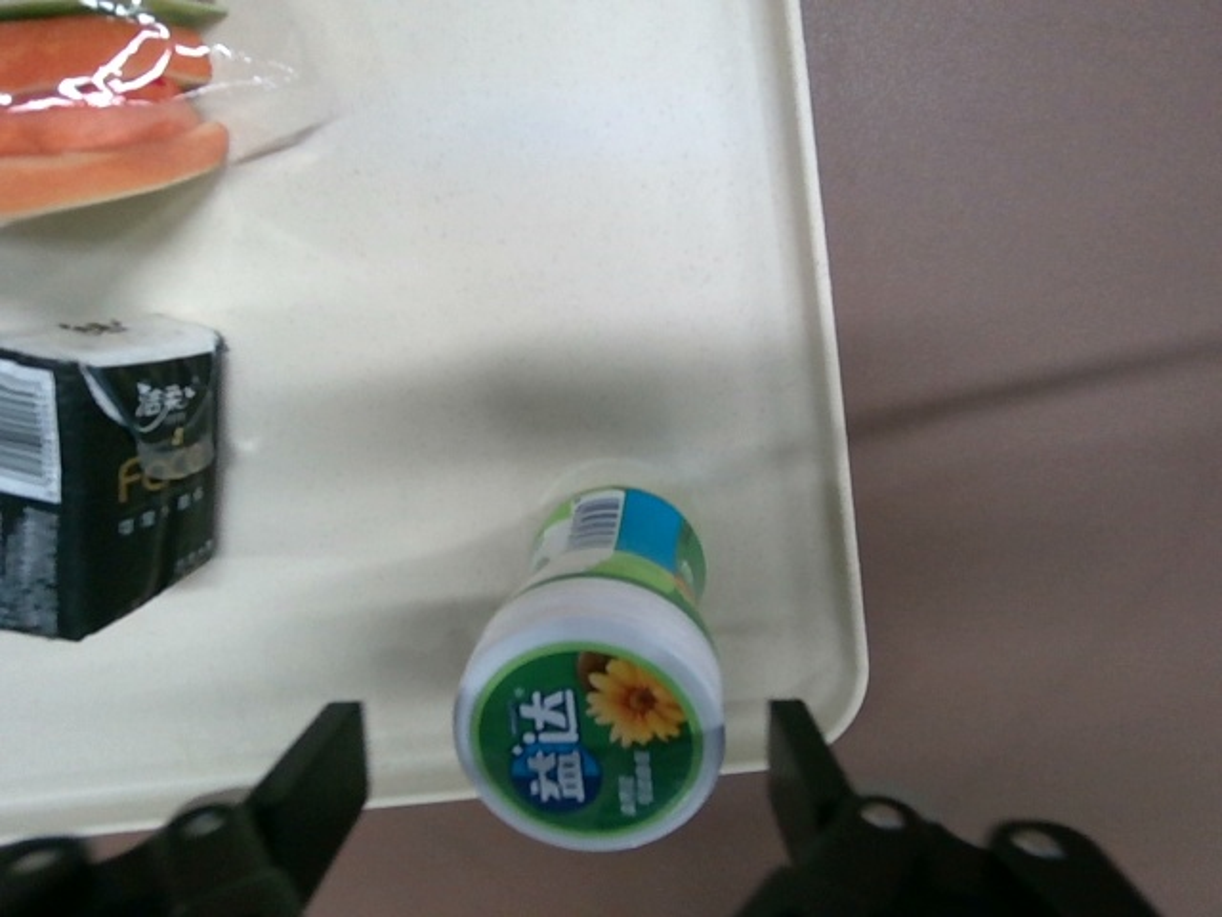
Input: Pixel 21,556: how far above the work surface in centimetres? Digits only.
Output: 5.8
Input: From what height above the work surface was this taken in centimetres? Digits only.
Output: 20.5
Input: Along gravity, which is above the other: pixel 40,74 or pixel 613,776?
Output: pixel 613,776
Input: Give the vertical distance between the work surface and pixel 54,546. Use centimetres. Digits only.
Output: 5.8
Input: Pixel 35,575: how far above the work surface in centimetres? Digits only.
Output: 5.8
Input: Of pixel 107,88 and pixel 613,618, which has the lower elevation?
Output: pixel 107,88
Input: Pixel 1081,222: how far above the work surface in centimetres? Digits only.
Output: 0.0
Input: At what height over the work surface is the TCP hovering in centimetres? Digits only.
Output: 7.4
